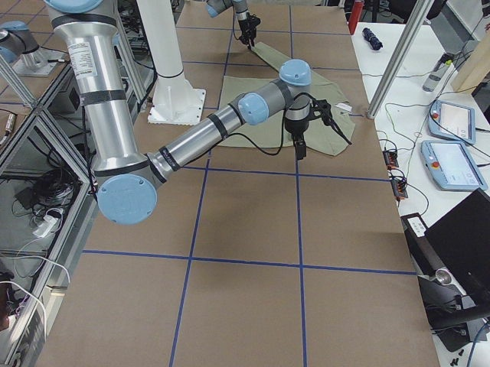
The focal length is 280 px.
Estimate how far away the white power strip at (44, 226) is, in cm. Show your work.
Physical span ≈ 16.8 cm
Edges: (37, 236), (52, 216)
Span in pixels = √((52 − 37)² + (236 − 216)²) = 25 px
Distance from the camera = focal length × physical span / span in pixels = 280 × 16.8 / 25 = 188.2 cm
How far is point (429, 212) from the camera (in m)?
1.244
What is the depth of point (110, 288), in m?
0.958
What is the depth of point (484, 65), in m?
1.563
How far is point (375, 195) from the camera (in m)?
1.175
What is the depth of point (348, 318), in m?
0.909
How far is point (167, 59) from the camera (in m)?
1.198
